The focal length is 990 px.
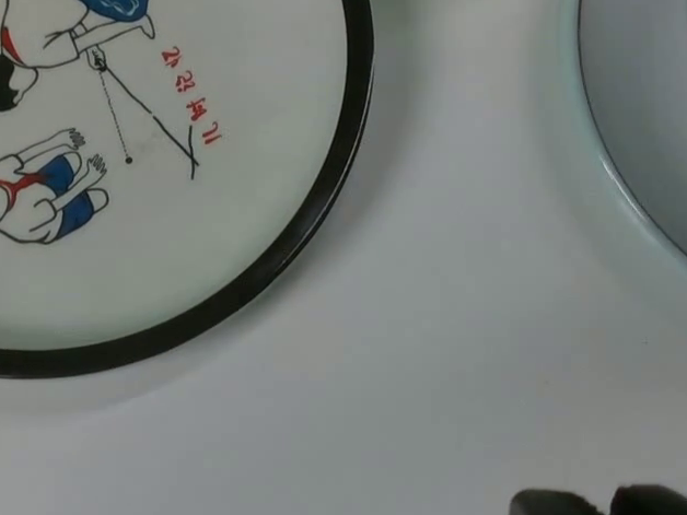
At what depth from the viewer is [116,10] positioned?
0.998 ft

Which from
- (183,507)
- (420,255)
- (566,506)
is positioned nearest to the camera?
(566,506)

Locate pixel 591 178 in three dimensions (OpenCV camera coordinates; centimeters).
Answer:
(7.2, -2.3, 30.9)

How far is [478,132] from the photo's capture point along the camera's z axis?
0.31 meters

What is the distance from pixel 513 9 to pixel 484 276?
0.09 m

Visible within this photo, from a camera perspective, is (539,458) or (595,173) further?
(595,173)

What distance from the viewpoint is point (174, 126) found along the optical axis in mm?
296

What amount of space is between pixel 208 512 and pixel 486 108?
0.482 ft

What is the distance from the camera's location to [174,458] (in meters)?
0.28

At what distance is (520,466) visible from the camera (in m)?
0.28

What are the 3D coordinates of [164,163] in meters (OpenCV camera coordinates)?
(-0.053, -0.028, 0.293)

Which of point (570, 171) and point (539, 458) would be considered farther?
point (570, 171)

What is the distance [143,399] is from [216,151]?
0.253 ft

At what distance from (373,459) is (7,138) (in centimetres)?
14.5

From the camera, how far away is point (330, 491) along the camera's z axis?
0.28 meters

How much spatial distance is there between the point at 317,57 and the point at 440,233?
6.3 cm

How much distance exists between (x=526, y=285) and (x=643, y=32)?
0.267 ft

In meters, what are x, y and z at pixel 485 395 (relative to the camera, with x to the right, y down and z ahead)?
(0.040, 0.040, 0.289)

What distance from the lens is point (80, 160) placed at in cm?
29.1

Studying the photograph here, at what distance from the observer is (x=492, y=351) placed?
29.3 centimetres

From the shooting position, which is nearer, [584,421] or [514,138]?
[584,421]

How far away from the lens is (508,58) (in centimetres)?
31.7

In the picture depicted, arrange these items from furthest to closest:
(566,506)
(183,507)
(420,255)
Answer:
(420,255)
(183,507)
(566,506)
